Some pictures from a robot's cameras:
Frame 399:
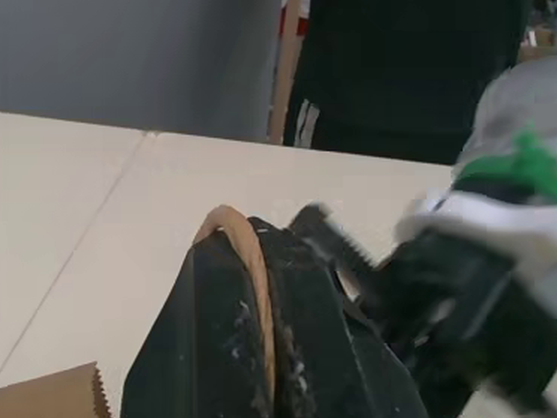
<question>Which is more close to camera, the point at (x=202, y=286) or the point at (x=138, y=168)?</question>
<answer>the point at (x=202, y=286)</answer>
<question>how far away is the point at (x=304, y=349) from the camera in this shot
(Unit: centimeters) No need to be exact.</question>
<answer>6 cm</answer>
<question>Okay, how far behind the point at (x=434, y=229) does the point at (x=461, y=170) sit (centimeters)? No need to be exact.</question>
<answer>4 cm</answer>
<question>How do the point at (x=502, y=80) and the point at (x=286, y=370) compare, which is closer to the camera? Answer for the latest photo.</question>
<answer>the point at (x=286, y=370)</answer>
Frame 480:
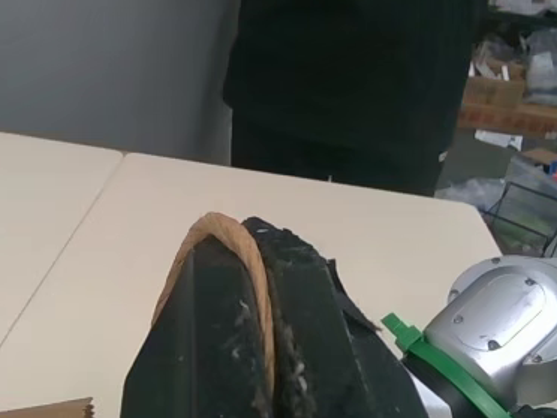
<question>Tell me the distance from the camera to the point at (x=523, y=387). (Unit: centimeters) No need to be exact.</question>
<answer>27 cm</answer>
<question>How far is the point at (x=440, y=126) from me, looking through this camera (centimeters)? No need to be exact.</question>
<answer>98 cm</answer>
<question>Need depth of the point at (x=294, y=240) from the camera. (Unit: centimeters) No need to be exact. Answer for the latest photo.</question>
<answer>8 cm</answer>
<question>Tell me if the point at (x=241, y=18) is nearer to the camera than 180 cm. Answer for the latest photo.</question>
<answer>yes</answer>
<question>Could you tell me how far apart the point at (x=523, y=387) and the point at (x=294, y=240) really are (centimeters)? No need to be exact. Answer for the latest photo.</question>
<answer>23 cm</answer>
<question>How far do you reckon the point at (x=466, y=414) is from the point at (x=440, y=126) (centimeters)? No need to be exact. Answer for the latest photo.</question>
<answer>77 cm</answer>
